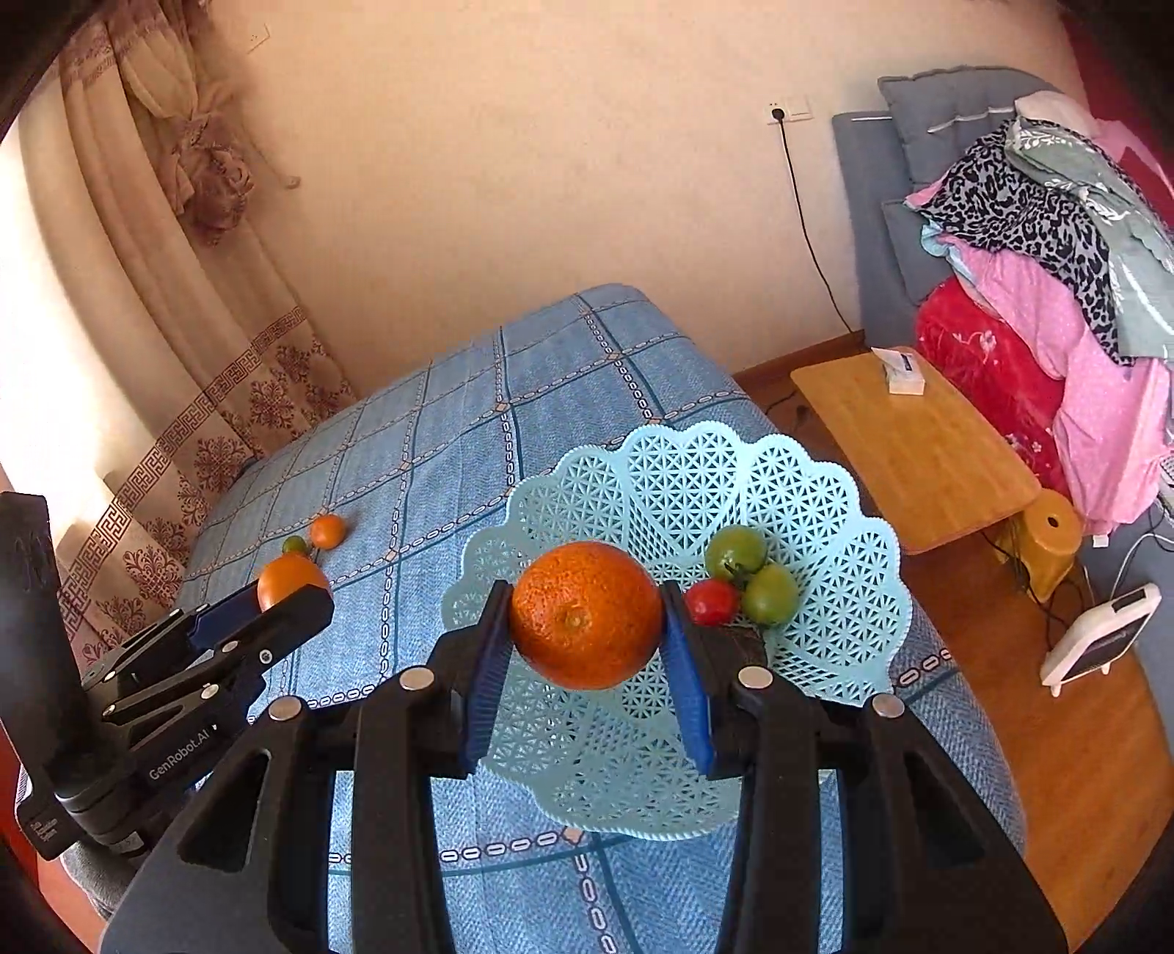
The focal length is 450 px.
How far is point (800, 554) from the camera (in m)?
0.218
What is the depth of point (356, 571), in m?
0.378
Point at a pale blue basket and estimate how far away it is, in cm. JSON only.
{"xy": [661, 470], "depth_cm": 26.9}
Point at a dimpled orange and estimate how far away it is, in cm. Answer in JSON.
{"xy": [585, 615], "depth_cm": 10.1}
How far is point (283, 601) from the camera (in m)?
0.140
